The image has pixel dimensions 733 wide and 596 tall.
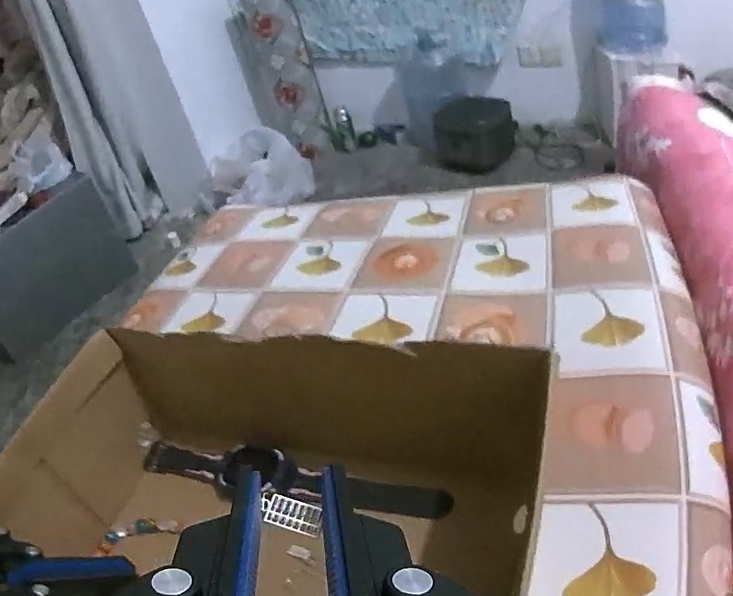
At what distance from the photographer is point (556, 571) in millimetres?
203

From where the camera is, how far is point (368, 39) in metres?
1.856

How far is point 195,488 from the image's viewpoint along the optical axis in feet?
1.006

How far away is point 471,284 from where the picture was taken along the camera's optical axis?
42.2cm

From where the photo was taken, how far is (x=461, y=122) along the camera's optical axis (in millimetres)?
1681

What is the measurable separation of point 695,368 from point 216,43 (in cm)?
199.1

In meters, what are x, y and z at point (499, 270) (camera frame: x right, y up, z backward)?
(0.113, 0.025, -0.427)

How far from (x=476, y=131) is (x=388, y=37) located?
58.3cm

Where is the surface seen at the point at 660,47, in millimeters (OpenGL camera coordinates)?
(1046, 893, -1421)

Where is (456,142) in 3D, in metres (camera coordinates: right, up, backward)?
(0.314, 0.531, -1.676)

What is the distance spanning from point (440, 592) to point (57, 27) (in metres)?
1.986

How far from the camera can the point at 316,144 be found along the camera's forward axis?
6.642 ft

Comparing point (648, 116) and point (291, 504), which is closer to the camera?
point (291, 504)

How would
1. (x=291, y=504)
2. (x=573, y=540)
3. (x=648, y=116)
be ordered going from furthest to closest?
(x=648, y=116) → (x=291, y=504) → (x=573, y=540)

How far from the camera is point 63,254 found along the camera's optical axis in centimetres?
142.8

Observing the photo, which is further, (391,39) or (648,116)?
(391,39)

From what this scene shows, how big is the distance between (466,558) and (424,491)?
4.7 cm

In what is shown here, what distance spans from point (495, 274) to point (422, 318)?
78 millimetres

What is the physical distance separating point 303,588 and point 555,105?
6.541ft

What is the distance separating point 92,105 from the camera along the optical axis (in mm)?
1597

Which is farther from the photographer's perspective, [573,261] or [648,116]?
[648,116]

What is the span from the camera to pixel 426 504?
25.7 centimetres

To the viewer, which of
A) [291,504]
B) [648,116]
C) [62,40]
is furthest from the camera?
[62,40]
